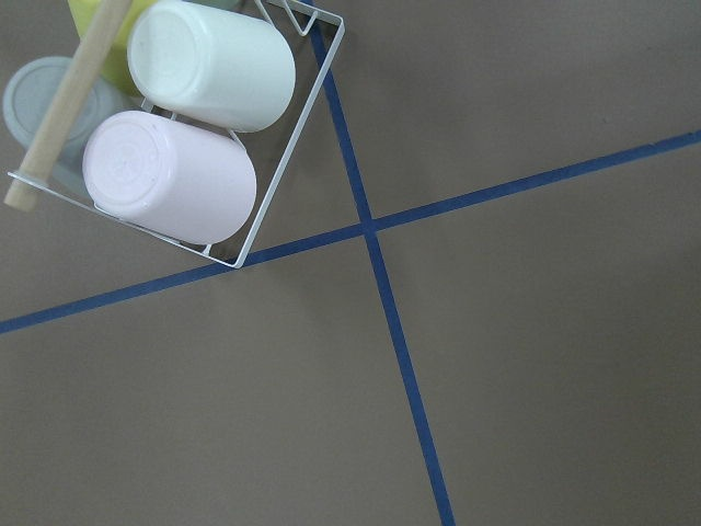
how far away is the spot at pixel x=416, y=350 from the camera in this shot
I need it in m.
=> About 0.403m.
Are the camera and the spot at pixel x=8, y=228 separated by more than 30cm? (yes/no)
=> Yes.
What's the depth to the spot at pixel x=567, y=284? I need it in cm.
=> About 39.8cm.
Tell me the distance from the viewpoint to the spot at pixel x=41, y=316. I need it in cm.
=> About 43.4cm.
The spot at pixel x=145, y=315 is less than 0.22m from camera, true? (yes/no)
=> No.
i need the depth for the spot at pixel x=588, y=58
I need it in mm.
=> About 416mm.
